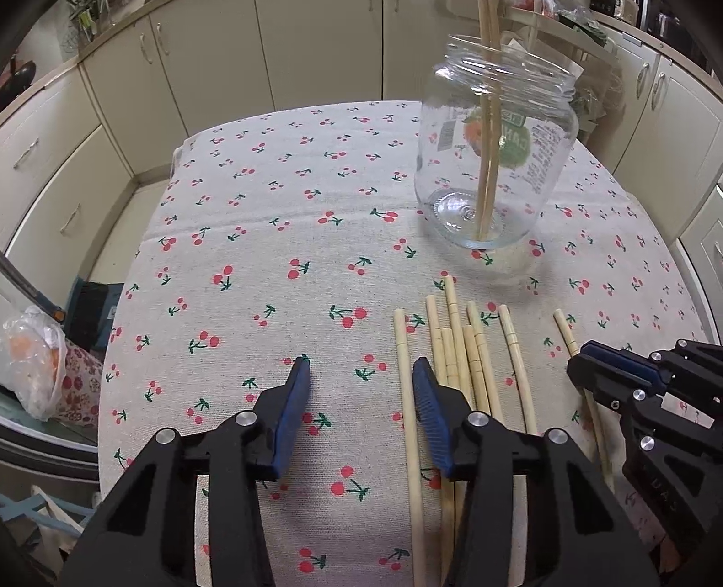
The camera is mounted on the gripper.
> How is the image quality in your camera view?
Evenly lit and fairly clear, with wide-angle distortion
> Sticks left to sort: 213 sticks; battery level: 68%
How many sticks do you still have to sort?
I still have 213 sticks left to sort.
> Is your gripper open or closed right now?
My gripper is open, with a gap between its two fingers.
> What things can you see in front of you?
Thin wooden sticks, a glass jar, a patterned tablecloth, cabinets, black gripper parts
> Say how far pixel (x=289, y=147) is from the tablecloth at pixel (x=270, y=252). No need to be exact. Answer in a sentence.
The segment joining pixel (x=289, y=147) and the tablecloth at pixel (x=270, y=252) has a length of 5 inches.
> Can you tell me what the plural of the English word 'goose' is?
Geese
